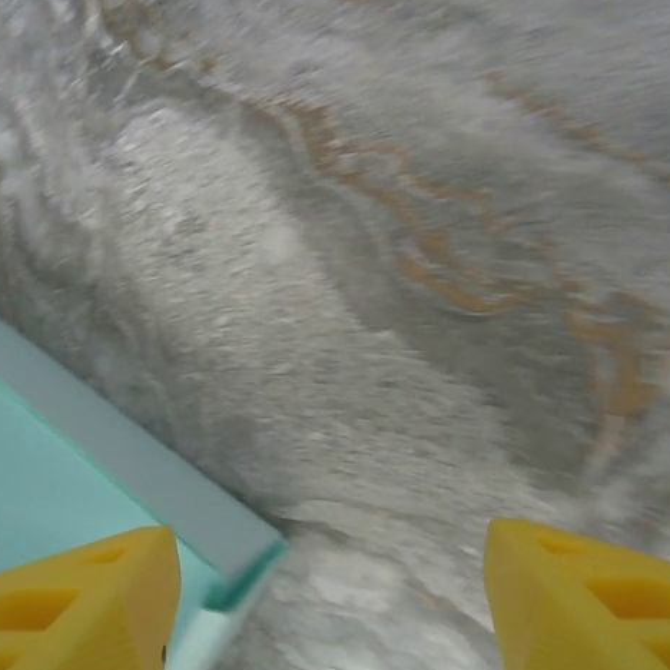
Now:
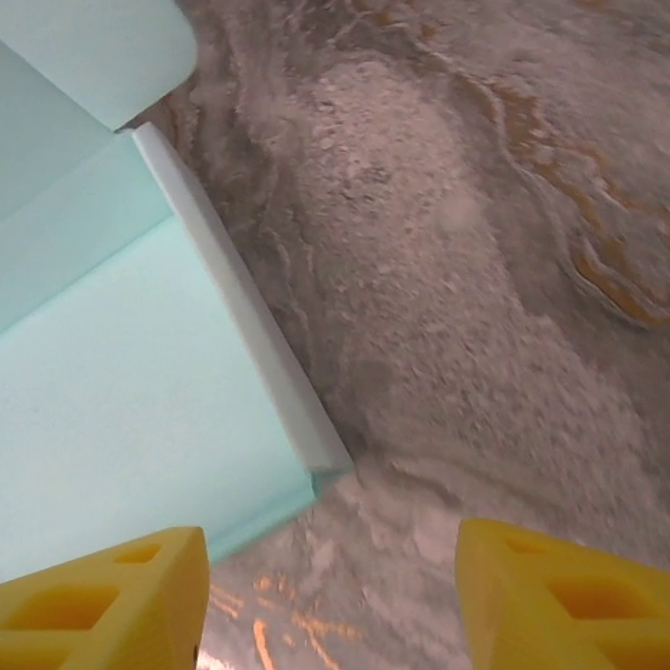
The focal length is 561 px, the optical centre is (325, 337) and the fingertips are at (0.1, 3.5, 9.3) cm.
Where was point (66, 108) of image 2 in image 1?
out of view
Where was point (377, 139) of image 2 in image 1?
[185, 188]
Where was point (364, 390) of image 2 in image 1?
[232, 447]
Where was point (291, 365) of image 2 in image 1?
[153, 446]
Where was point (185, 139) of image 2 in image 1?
[6, 234]
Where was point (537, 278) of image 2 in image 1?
[368, 292]
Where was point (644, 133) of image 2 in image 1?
[436, 117]
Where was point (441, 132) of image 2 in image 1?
[244, 165]
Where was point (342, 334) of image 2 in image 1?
[198, 395]
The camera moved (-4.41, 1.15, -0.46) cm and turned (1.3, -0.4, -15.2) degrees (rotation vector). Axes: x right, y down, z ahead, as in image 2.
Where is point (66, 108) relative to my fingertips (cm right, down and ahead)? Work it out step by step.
In image 1: out of view, so can't triangulate
Depth ≈ 12.7 cm
Right of the camera = (x - centre x) * depth / focal length = (66 - 325) * 12.7 / 561 = -5.9 cm
Down from the camera = (y - centre y) * depth / focal length = (108 - 337) * 12.7 / 561 = -5.2 cm
From the fingertips = (right, down, depth) - fingertips = (-5.9, -5.2, 12.7) - (0.1, 3.5, 9.3) = (-6.0, -8.7, 3.4) cm
If I closed now, would that point be between the fingertips? no
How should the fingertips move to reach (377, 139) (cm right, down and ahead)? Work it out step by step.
In image 1: (185, 188)
Lens distortion: small
Corrected for the turn = (185, 188) rotated by (-1.3, 0.4, 15.2) degrees = (232, 171)
Parallax in x = 232 - 377 = -145 px
Pixels from centre = 232 - 325 = -93 px
Depth = (focal length * move right - pixels from centre * move ahead) / parallax = (561 * (-4.41) - (-93) * (-0.46)) / (-145) = (-2474.01 - 42.78) / (-145) = -2516.79 / (-145) = 17.4 cm
Right of the camera = (x - centre x) * depth / focal length = (377 - 325) * 17.4 / 561 = 1.6 cm
Down from the camera = (y - centre y) * depth / focal length = (139 - 337) * 17.4 / 561 = -6.1 cm
From the fingertips = (right, down, depth) - fingertips = (1.6, -6.1, 17.4) - (0.1, 3.5, 9.3) = (1.5, -9.6, 8.1) cm
If I closed now, would that point be between the fingertips? no
